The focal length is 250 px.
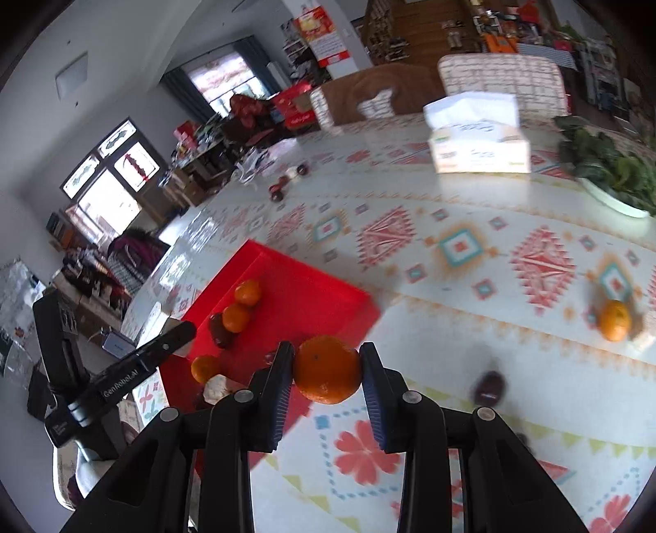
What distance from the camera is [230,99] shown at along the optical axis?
2725 mm

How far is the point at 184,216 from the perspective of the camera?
12.600 ft

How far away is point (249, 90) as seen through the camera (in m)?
4.851

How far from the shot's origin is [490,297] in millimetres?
186

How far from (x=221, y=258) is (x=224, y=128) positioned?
11.302 ft

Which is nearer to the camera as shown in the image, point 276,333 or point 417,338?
point 417,338

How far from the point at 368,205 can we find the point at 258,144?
10.828 ft

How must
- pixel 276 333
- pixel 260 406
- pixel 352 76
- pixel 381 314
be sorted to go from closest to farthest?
pixel 260 406 → pixel 381 314 → pixel 276 333 → pixel 352 76

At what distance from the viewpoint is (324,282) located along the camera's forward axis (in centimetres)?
26.5

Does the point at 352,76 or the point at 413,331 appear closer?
the point at 413,331

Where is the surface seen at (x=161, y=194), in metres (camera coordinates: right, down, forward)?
(-3.247, -1.773, 4.031)

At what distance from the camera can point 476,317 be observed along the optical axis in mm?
185

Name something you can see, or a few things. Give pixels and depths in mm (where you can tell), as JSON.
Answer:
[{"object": "red tray", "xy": [312, 295], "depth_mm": 284}, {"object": "loose orange", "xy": [614, 320]}, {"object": "tissue box", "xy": [478, 142], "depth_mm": 241}, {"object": "pale cake", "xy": [646, 328]}]

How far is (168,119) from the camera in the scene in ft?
12.005

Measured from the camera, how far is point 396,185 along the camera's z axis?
0.343 metres

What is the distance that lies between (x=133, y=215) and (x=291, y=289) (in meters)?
5.136

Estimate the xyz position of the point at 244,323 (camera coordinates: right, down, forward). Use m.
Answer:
(-0.095, 0.048, 0.289)

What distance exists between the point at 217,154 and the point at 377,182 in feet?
13.205
